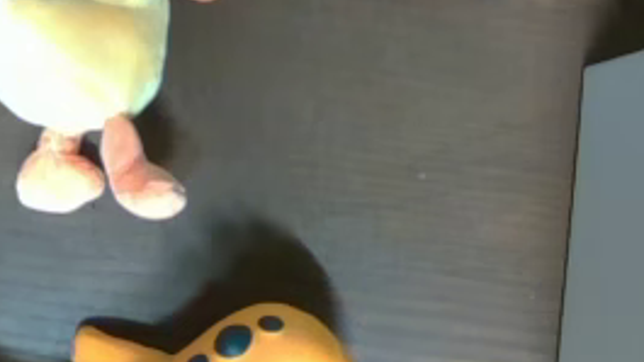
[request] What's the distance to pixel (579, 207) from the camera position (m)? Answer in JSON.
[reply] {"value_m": 0.354}
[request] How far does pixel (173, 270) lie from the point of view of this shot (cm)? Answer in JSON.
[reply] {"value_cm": 32.7}
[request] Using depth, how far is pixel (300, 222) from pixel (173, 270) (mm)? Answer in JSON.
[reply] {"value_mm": 56}
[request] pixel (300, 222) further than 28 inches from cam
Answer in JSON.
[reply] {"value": false}
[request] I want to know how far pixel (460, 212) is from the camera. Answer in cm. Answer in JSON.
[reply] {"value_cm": 35.3}
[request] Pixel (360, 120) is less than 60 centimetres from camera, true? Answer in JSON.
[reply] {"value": true}
